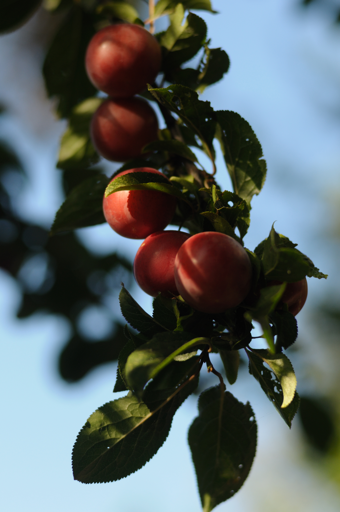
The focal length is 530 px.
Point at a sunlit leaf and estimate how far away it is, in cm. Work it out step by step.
Location: (272, 387)
Endpoints: (245, 348), (293, 417)
Apparent span = √((293 − 245)² + (417 − 348)²) = 84 px
Actual span ≈ 3.3 cm
Depth = focal length × actual span ÷ apparent span = 530 × 3.3 ÷ 84 = 20.8 cm
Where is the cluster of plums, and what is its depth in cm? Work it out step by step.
Location: (151, 210)
Endpoints: (94, 36), (214, 312)
Apparent span = √((214 − 94)² + (312 − 36)²) = 301 px
Actual span ≈ 13.0 cm
Depth = focal length × actual span ÷ apparent span = 530 × 13.0 ÷ 301 = 22.9 cm
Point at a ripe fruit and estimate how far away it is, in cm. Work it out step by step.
Location: (212, 272)
Endpoints: (199, 233), (225, 310)
Apparent span = √((225 − 199)² + (310 − 233)²) = 81 px
Actual span ≈ 2.9 cm
Depth = focal length × actual span ÷ apparent span = 530 × 2.9 ÷ 81 = 19.0 cm
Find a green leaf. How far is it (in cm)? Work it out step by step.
Location: (130, 428)
Endpoints: (75, 479), (197, 366)
Apparent span = √((197 − 75)² + (479 − 366)²) = 166 px
Actual span ≈ 6.6 cm
Depth = focal length × actual span ÷ apparent span = 530 × 6.6 ÷ 166 = 21.1 cm
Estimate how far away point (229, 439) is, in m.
0.218
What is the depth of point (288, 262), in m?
0.184
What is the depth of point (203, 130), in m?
0.247
